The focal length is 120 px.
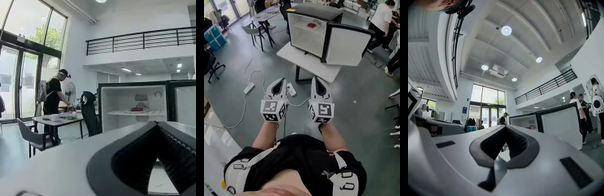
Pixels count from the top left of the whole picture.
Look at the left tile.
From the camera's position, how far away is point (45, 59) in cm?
475.8

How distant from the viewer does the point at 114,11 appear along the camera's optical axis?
5.06 m

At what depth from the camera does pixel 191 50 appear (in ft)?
11.13

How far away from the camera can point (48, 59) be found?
4.86 meters

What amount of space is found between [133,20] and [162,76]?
3.02 m

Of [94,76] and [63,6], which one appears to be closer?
[63,6]

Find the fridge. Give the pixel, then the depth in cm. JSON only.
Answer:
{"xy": [142, 106], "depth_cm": 81.6}

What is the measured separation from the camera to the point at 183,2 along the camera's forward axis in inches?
123.57

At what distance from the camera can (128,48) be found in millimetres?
4870

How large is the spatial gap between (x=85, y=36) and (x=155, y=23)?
133.68 inches

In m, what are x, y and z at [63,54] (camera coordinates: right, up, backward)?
(-1.452, 1.669, -5.113)

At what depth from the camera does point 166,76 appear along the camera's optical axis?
5129 millimetres

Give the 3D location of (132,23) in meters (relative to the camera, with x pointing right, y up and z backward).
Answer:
(1.291, 3.191, -4.609)

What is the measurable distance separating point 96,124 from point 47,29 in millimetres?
4324

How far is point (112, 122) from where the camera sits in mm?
852

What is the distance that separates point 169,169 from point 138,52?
16.953 feet

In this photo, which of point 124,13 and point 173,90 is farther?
point 124,13

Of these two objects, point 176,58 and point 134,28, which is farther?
point 134,28
